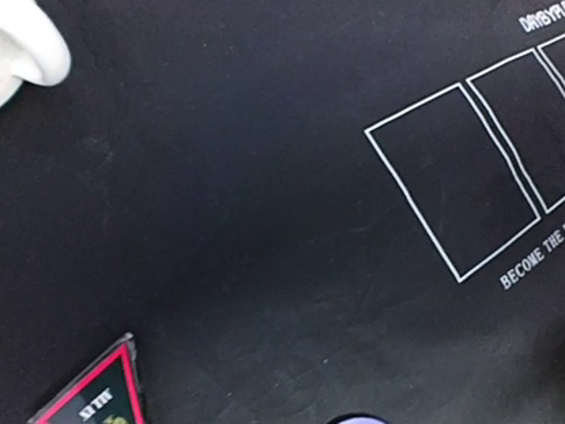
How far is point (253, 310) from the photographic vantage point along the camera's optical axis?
0.705 feet

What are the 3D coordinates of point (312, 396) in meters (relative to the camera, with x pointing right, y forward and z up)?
(0.013, 0.209, -0.087)

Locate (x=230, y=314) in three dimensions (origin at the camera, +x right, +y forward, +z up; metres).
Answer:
(-0.025, 0.213, -0.047)

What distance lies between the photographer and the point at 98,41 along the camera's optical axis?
0.236 meters

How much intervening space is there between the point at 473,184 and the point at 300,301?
117 millimetres

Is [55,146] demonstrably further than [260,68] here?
No

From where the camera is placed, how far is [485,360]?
222 millimetres

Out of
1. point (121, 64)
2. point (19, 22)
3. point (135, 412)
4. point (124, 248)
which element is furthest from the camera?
point (121, 64)

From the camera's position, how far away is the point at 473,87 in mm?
259

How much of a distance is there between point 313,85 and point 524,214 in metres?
0.142

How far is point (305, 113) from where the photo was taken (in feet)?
0.789

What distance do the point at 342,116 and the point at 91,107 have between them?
13.3cm

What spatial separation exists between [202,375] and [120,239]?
0.075m

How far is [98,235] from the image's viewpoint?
21.4 cm

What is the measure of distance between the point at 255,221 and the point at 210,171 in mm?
34

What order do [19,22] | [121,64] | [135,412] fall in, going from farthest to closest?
[121,64]
[135,412]
[19,22]

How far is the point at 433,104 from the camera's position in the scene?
0.252 m

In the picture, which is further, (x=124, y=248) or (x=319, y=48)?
(x=319, y=48)

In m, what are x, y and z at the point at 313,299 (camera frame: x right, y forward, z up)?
(0.015, 0.219, -0.042)

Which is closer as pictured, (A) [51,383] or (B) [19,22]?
(B) [19,22]

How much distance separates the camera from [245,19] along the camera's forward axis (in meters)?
0.249

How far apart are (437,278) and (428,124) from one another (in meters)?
0.086

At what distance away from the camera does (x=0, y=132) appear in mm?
218
